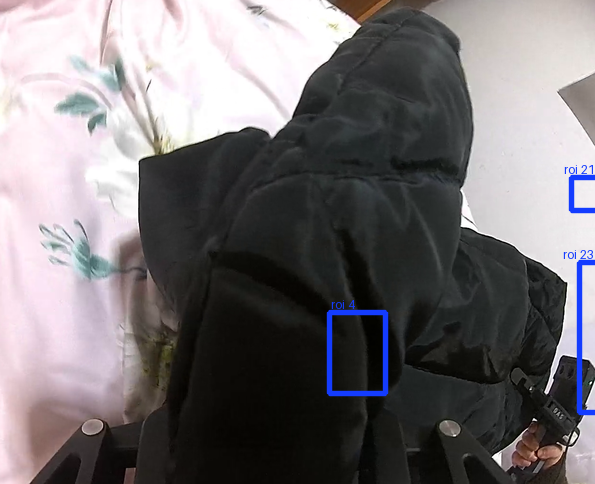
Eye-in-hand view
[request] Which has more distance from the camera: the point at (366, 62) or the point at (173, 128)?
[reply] The point at (173, 128).
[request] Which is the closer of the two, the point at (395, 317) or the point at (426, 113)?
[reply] The point at (395, 317).
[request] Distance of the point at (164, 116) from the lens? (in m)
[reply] 0.232m.
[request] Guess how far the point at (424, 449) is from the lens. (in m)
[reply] 0.069m.
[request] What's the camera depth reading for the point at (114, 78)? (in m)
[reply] 0.199m.
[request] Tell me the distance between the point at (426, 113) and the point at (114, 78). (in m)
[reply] 0.254m.
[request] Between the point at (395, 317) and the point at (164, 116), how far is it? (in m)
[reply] 0.254m.
